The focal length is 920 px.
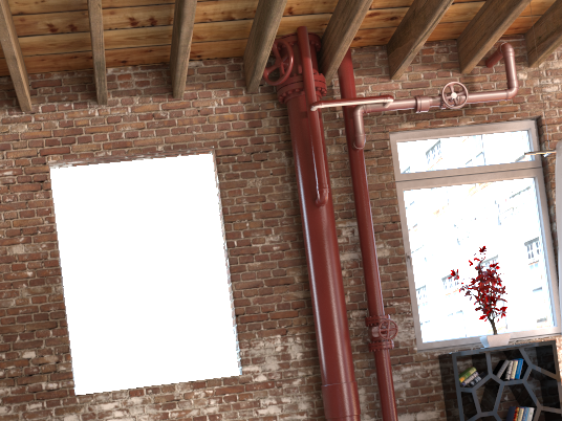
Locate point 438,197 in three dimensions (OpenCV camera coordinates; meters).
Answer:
(1.28, -0.09, 7.73)

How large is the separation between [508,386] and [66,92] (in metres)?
4.19

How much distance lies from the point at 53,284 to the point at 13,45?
1.80 metres

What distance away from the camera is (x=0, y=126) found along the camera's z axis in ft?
23.5

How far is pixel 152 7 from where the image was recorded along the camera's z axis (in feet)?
21.6

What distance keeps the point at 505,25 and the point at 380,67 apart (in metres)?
1.09

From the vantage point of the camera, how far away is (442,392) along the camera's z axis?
7.30 metres

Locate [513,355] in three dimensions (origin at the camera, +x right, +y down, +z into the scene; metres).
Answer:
(1.83, 1.14, 7.31)

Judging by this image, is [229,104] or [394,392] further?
[229,104]

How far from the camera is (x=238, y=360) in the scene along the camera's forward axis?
721cm

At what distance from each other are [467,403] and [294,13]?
3219 mm

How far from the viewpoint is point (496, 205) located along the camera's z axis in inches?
307

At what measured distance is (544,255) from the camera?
25.5 feet

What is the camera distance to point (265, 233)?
7333 millimetres

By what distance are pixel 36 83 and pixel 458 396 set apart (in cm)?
404

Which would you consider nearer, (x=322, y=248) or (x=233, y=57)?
(x=322, y=248)

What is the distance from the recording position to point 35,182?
7119 mm

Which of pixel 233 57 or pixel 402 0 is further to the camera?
pixel 233 57

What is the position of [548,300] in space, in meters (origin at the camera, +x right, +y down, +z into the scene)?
(2.20, 0.74, 7.71)

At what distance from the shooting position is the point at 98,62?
660 cm

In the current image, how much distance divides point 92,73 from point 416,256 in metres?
2.94
